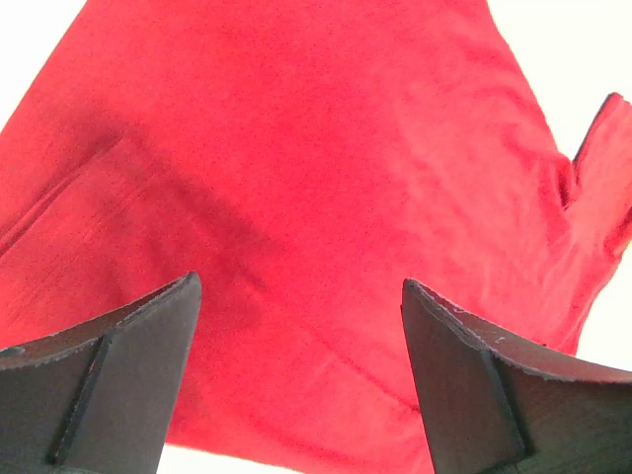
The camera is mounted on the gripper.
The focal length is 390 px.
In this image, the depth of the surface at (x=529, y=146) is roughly 33.5 cm.
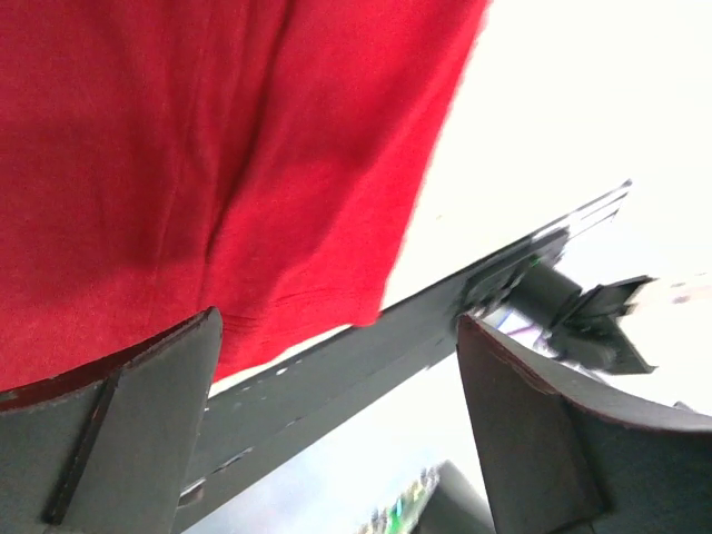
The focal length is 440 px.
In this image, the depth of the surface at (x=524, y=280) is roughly 44.9 cm.
